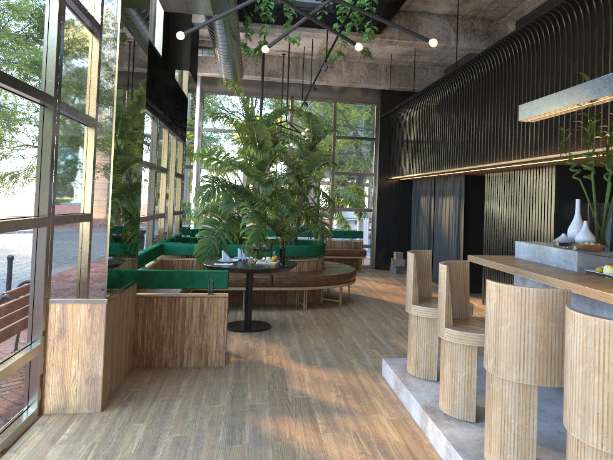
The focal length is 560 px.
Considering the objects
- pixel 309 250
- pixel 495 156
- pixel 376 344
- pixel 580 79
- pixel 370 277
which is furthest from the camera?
pixel 370 277

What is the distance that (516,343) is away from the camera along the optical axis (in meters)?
2.77

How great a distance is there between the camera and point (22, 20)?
344 centimetres

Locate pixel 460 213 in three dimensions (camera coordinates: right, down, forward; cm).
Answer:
(261, -27, 924)

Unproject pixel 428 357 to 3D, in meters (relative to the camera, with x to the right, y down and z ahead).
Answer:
(0.95, 0.99, 4.35)

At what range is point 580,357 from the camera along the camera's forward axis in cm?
209

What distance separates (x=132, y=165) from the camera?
463cm

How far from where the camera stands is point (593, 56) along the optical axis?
475 centimetres

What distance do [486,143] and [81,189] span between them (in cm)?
506

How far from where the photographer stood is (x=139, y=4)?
14.8 ft

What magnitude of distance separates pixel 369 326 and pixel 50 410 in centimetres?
371

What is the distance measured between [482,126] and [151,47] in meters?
4.34

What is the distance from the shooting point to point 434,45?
3710mm

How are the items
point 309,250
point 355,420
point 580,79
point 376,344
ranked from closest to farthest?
point 355,420
point 580,79
point 376,344
point 309,250

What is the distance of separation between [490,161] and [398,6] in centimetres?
233

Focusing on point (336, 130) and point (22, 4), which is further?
point (336, 130)

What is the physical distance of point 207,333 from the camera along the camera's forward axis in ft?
16.9

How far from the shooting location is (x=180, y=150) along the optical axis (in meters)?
7.96

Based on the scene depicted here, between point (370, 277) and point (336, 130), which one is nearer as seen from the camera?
point (336, 130)

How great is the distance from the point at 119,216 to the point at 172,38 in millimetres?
4436

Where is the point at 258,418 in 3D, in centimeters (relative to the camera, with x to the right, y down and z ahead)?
(-32, 129, 400)

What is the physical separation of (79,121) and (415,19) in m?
5.82
